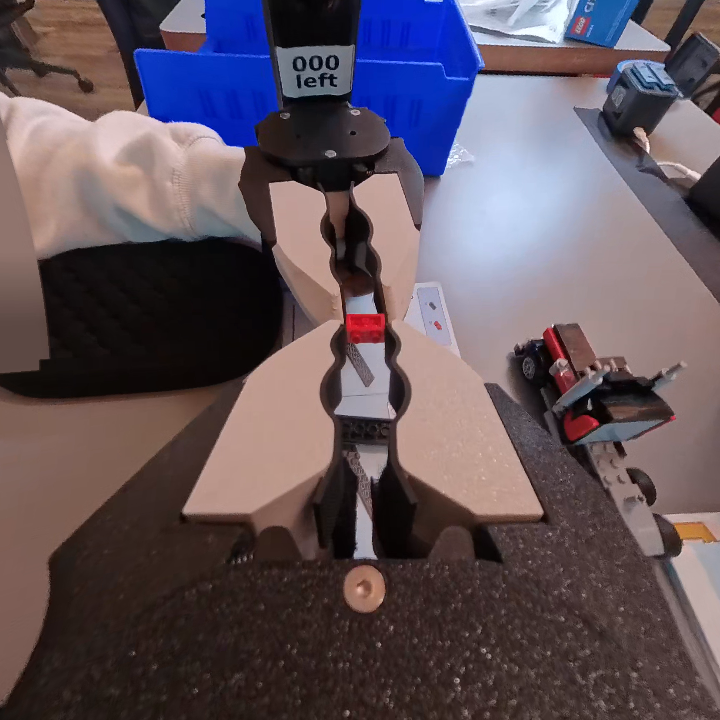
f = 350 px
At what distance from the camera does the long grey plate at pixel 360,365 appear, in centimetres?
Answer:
About 24.6 cm
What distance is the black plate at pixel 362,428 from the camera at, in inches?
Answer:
About 8.5 in
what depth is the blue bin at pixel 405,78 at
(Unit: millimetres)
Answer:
About 282 mm
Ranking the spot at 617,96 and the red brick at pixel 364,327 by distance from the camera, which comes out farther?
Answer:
The spot at 617,96
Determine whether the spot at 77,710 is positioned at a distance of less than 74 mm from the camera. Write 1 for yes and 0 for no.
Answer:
1
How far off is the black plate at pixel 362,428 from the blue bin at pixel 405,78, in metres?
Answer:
About 0.287 m
